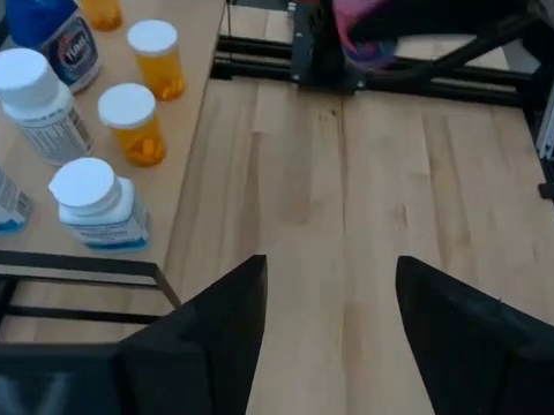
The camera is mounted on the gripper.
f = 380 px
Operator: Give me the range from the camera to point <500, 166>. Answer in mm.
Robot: Roughly 580 millimeters
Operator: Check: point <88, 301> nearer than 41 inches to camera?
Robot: Yes
